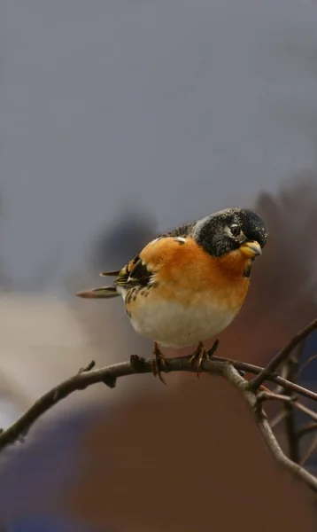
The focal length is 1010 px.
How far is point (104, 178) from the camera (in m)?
0.69
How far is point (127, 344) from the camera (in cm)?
67.5
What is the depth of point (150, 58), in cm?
69.4
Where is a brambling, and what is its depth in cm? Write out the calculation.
Location: (189, 281)
Opposite edges: (135, 329), (259, 217)
Size in pixels = sqrt((259 - 135)^2 + (329 - 217)^2) = 167 px
Physical size ≈ 9.3 cm
Distance from the camera = focal length * physical size / size in pixels = 1010 * 9.3 / 167 = 56.2 cm
